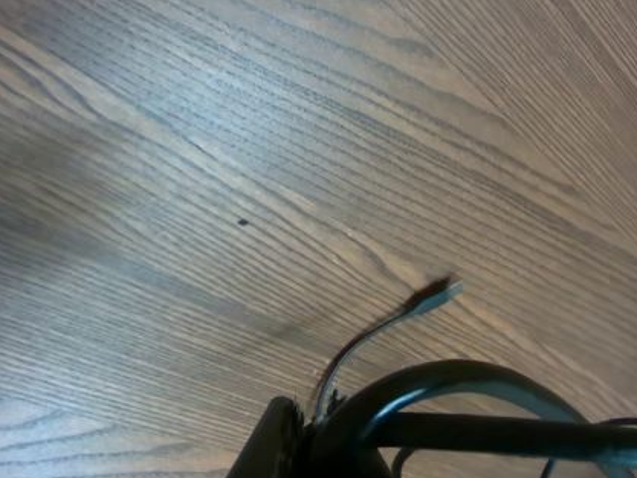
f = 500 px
[request] Which is at less depth: the spot at (341,248) or the spot at (109,289)?
[reply] spot at (109,289)
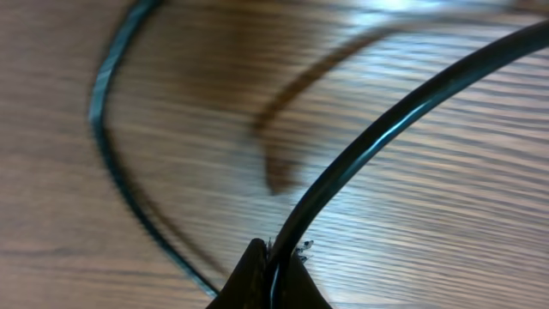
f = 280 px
[request] Which is at less depth: the spot at (128,184) or the spot at (336,163)?
[reply] spot at (336,163)
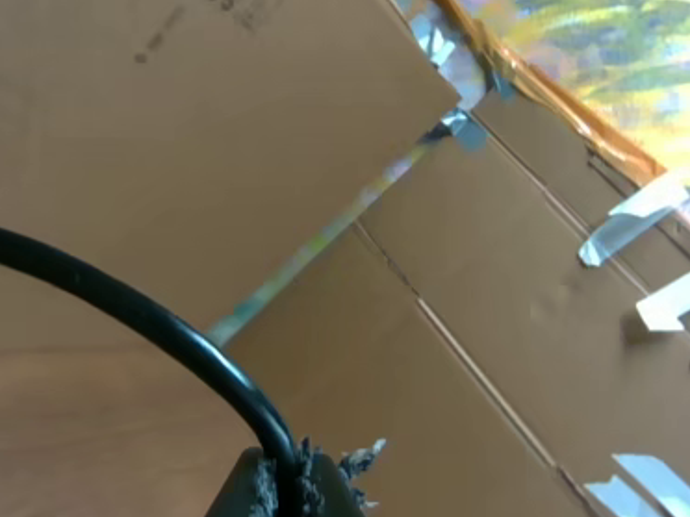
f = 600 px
[request] Which is at less depth: the spot at (128,197) or the spot at (505,351)?
[reply] spot at (128,197)
